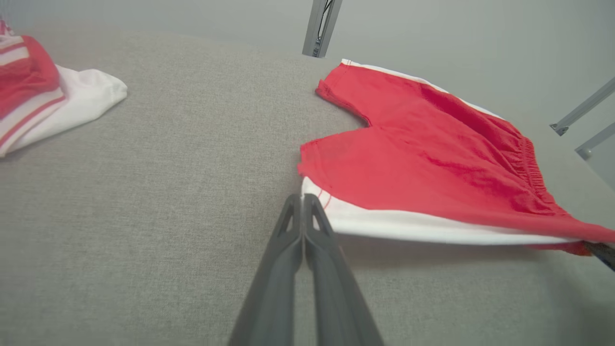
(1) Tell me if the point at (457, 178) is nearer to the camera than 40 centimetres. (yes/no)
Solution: yes
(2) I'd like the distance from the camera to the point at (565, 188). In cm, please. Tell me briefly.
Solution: Roughly 35.0 centimetres.
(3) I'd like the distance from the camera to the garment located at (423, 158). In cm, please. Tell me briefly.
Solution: Somewhere near 27.5 centimetres.
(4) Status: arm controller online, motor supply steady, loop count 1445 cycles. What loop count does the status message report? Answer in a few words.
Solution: 1445 cycles
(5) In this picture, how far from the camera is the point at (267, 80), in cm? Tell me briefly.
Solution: About 31.4 centimetres.
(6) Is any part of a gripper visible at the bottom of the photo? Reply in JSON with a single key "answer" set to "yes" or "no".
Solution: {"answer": "yes"}
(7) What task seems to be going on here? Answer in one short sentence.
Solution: A robot seems to be handling clothing on a table, perhaps to spread it out or fold it.
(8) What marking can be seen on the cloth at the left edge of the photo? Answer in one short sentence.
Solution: It has red and white stripes.
